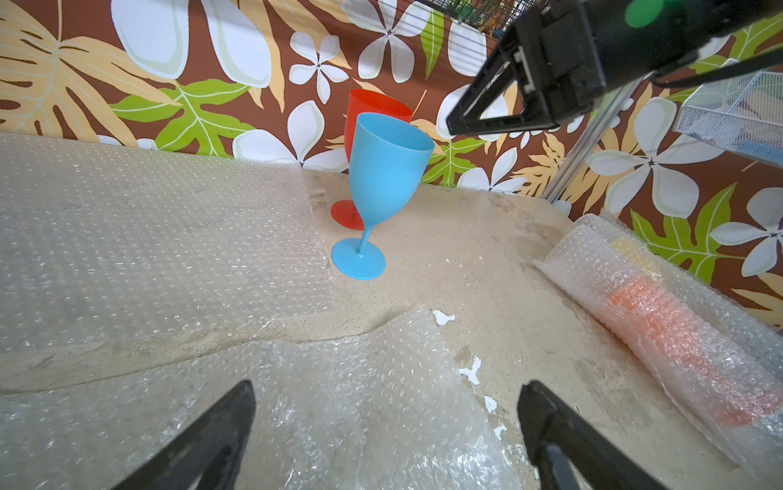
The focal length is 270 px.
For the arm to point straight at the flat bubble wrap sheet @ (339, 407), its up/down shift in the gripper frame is 13.2 centimeters down.
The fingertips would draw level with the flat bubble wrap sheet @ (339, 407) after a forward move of 8.4 centimeters.
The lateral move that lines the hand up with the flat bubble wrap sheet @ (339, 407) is 4.2 centimeters to the left.
